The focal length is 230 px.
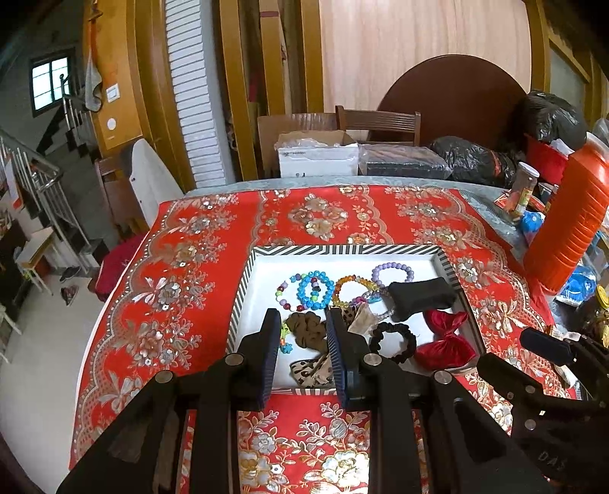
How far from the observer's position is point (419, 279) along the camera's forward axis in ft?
1.167

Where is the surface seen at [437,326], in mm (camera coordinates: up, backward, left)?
(-98, -277, -183)

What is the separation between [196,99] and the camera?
81.5cm

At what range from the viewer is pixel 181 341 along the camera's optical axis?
29.3 centimetres

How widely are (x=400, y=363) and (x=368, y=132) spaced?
3.745 feet

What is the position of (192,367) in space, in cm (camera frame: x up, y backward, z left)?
(-15.1, -26.3, 15.2)

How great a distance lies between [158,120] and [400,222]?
3.689ft

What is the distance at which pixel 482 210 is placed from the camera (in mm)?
522

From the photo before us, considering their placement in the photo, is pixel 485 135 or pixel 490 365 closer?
pixel 490 365

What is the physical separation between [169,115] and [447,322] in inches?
49.83

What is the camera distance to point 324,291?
1.148 feet

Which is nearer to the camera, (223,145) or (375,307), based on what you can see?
(375,307)

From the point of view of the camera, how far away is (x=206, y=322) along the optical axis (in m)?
0.317

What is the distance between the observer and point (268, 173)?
1051 millimetres

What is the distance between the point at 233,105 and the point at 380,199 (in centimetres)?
80.6

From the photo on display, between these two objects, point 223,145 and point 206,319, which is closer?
point 206,319

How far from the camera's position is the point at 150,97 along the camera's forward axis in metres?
0.719
